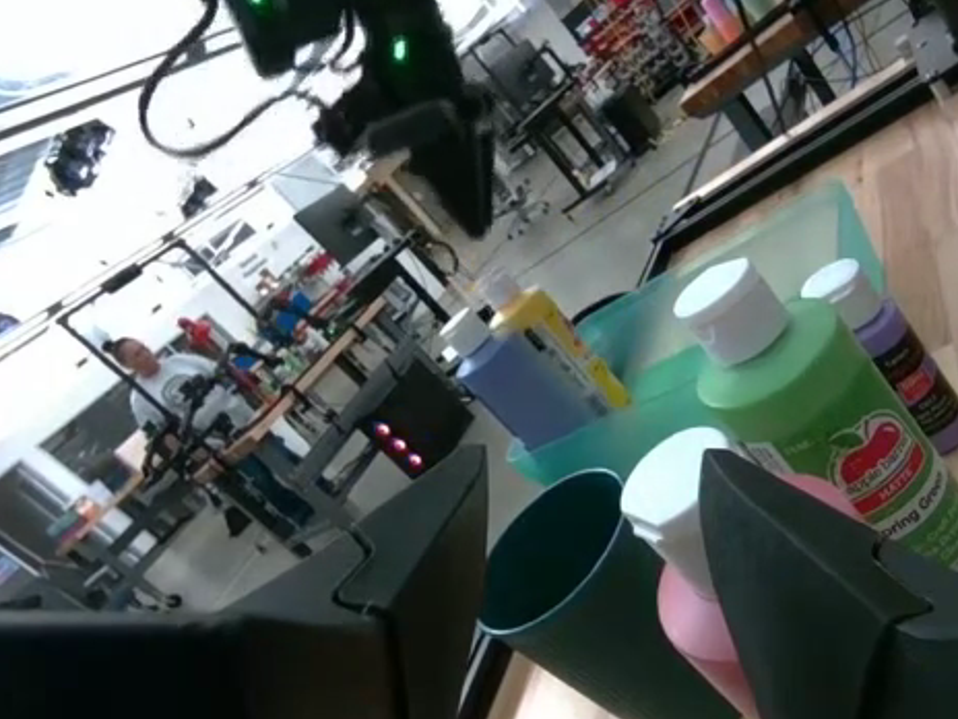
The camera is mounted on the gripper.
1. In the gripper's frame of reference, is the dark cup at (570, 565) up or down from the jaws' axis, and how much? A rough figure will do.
down: 13 cm
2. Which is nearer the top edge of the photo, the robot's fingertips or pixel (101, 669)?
the robot's fingertips
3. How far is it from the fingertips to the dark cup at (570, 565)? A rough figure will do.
around 21 cm
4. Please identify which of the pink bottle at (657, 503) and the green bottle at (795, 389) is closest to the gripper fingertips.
the pink bottle
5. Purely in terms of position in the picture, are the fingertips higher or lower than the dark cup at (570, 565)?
higher
